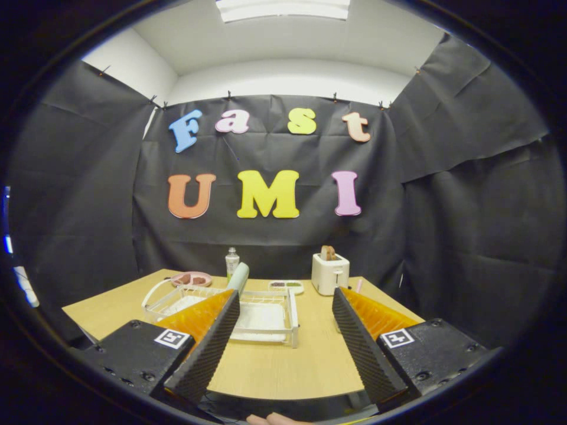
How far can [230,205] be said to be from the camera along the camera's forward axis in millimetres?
1053

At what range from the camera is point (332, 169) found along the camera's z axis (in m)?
1.115

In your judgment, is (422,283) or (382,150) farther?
(382,150)

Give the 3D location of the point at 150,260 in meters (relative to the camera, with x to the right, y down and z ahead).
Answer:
(-0.834, 0.331, 0.942)

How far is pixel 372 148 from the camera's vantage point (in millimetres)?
1119

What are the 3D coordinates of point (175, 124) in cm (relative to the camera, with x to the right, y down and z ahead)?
(-77.5, -72.9, 105.0)

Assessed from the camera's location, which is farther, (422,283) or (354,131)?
(354,131)

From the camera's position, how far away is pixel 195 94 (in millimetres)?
1141

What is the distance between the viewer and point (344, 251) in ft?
3.502

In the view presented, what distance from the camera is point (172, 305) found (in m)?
0.469

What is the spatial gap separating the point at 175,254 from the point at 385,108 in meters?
1.953

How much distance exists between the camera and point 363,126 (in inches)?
45.44

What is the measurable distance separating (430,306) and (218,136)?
5.599ft

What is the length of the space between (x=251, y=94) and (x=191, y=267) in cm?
143.3

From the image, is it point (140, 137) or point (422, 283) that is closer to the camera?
point (422, 283)

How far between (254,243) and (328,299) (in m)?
0.550

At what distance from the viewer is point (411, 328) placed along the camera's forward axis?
59mm
